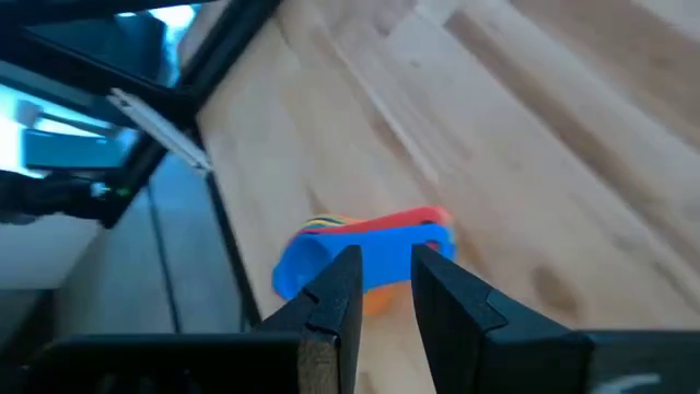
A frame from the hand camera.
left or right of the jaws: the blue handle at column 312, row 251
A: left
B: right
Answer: A
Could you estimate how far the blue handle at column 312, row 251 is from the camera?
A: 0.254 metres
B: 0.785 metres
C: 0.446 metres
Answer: A
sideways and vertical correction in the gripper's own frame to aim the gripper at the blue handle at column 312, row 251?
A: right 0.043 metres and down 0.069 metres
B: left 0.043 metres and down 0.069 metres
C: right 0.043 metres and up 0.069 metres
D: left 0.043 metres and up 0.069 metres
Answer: B
